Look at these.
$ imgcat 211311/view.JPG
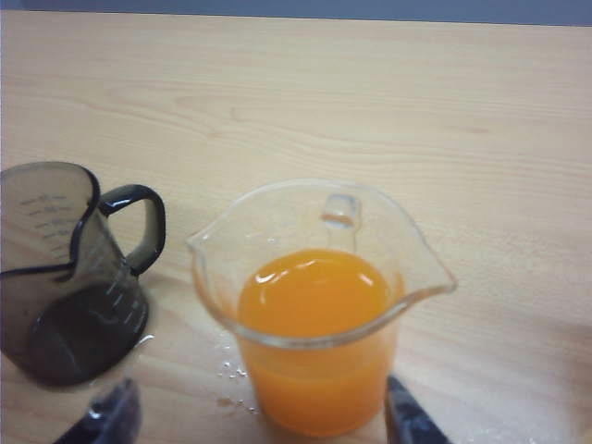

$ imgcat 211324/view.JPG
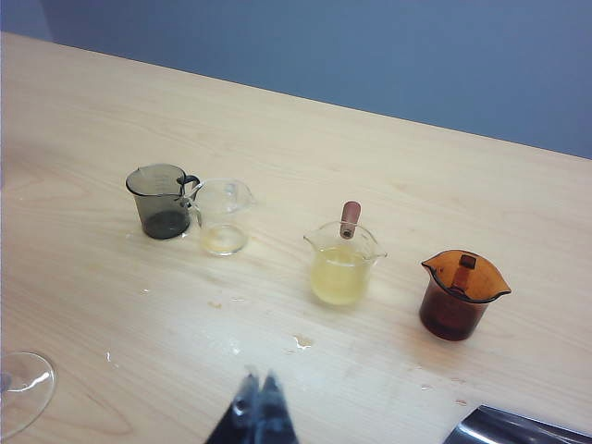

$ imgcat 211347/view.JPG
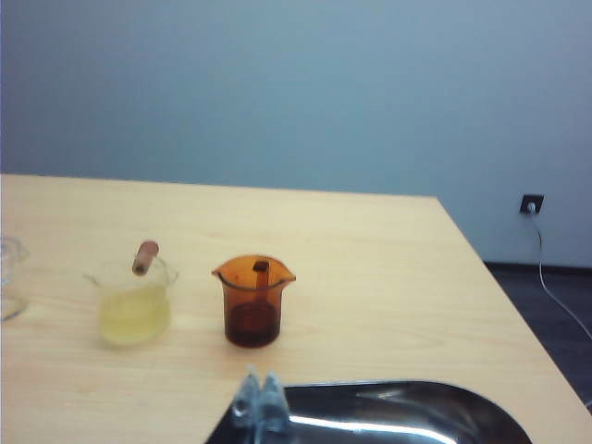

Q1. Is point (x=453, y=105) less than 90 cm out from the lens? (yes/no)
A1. No.

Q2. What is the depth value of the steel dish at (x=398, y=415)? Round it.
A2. 27 cm.

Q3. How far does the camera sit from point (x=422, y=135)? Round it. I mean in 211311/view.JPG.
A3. 26 cm.

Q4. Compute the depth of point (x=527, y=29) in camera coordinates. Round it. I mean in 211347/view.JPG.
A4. 168 cm.

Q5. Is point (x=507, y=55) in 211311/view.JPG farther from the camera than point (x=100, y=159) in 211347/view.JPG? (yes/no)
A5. No.

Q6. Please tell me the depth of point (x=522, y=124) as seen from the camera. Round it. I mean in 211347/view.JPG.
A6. 183 cm.

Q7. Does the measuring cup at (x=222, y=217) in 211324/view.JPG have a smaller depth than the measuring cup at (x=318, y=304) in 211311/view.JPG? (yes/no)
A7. No.

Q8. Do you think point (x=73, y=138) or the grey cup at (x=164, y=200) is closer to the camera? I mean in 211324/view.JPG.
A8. The grey cup at (x=164, y=200).

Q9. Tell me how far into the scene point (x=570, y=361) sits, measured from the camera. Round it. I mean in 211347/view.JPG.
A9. 155 cm.

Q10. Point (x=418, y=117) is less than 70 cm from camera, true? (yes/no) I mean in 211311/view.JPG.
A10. Yes.

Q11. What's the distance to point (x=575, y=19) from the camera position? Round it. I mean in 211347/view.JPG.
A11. 166 cm.

